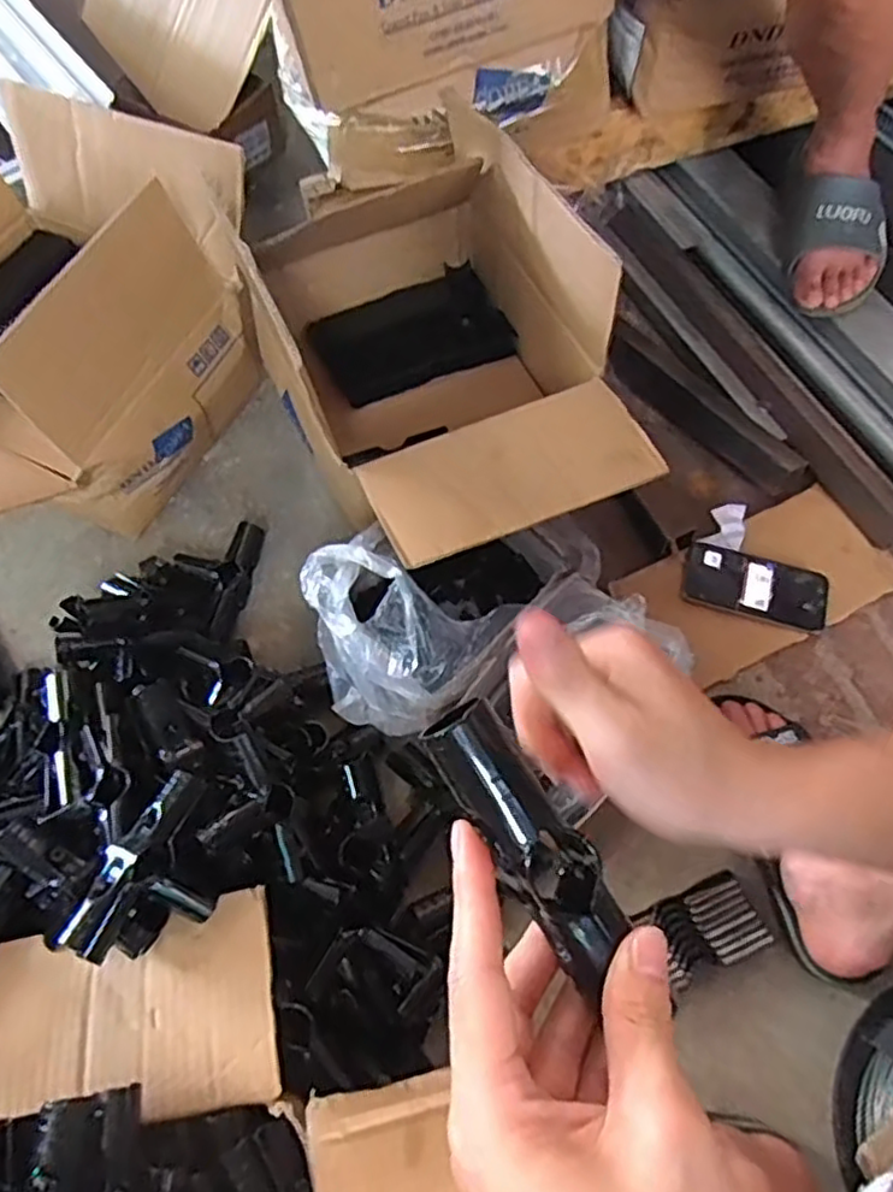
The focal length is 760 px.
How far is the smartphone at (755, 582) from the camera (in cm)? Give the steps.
Edge pixels: (682, 566), (828, 605)
Actual size across the line of sight ≈ 15.7 cm
Size in the image = √((828 - 682)² + (605 - 566)²) = 151 px
Depth = focal length · actual size / size in the image = 760 · 15.7 / 151 = 79.0 cm
